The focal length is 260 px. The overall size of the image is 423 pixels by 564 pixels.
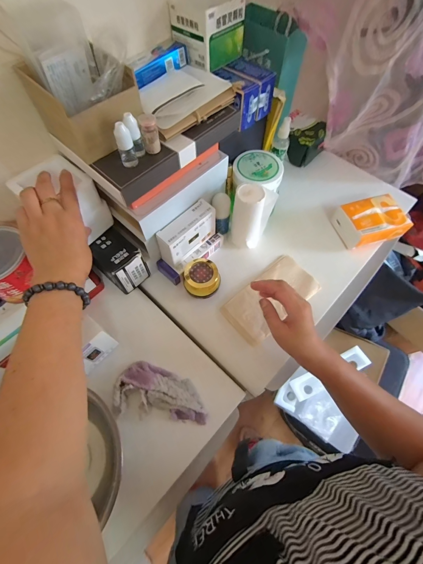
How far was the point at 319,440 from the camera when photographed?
3.351 feet

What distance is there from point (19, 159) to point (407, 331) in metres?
1.445

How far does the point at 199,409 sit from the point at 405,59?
1.997 feet

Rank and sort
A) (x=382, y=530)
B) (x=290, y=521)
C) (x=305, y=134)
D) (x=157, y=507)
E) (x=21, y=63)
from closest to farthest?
(x=382, y=530)
(x=290, y=521)
(x=21, y=63)
(x=157, y=507)
(x=305, y=134)

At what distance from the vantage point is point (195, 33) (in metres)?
0.385

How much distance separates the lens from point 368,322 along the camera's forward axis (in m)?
1.048

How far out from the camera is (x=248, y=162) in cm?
50.3

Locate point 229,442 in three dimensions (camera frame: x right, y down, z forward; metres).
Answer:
(0.084, 0.748, 1.226)

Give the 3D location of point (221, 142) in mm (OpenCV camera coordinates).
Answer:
(17, -243, 457)

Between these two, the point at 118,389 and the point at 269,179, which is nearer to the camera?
the point at 118,389

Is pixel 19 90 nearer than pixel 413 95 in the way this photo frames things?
Yes

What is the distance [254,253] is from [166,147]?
0.292 meters

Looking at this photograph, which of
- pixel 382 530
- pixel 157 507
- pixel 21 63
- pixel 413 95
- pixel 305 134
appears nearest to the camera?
pixel 382 530

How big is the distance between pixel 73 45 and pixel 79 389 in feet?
1.290

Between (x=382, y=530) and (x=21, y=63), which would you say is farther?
(x=21, y=63)

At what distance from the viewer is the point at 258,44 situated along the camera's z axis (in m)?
0.464

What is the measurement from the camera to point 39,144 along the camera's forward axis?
0.379 meters

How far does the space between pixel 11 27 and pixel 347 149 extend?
660mm

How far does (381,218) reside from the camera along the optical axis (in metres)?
0.514

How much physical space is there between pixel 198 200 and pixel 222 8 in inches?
10.43

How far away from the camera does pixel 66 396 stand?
255mm

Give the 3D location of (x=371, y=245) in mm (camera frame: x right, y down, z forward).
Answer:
(329, -76, 542)

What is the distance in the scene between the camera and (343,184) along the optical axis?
643mm
